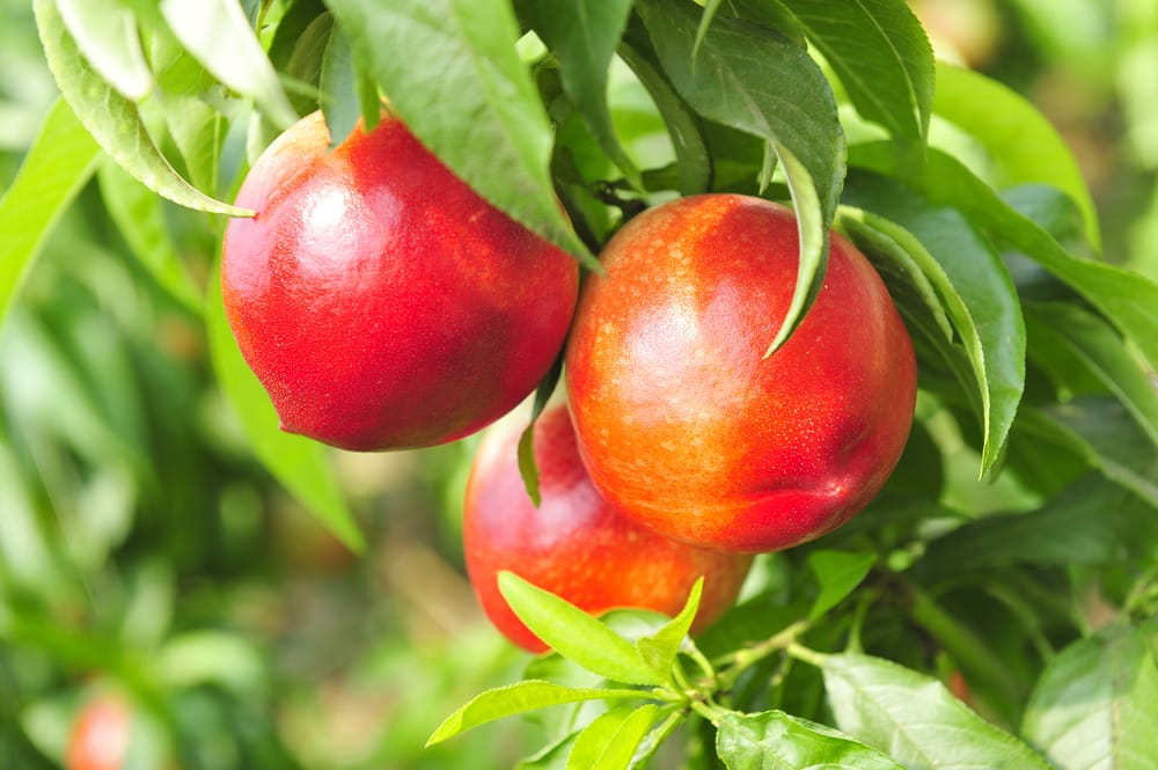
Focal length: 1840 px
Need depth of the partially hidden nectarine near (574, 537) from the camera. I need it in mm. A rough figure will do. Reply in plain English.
From the viewpoint of this photo, the partially hidden nectarine near (574, 537) is 389 millimeters away.

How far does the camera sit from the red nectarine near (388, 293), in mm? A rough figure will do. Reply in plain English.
The estimated depth of the red nectarine near (388, 293) from the camera is 320 millimeters.

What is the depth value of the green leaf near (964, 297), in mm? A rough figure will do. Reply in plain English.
The green leaf near (964, 297) appears at a camera distance of 351 millimeters.

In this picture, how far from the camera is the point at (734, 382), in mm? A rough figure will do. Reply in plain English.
Along the camera's viewing axis, the point at (734, 382) is 323 millimeters out.

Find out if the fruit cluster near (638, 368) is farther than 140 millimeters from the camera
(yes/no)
yes

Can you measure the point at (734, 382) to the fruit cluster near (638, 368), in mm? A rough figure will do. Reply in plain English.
The segment joining the point at (734, 382) and the fruit cluster near (638, 368) has a length of 19 millimeters.

